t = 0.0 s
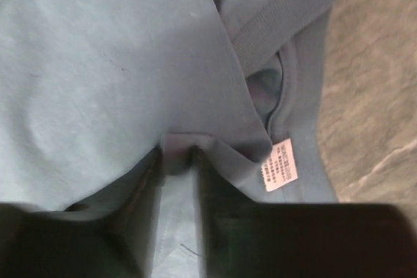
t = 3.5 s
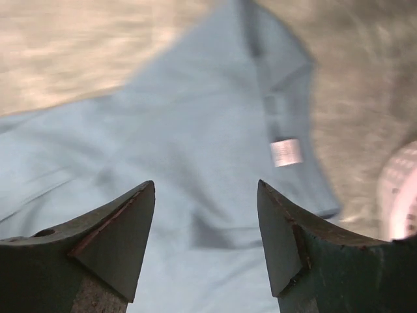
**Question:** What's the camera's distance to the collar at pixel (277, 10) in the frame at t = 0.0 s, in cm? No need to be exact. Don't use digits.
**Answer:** twelve centimetres

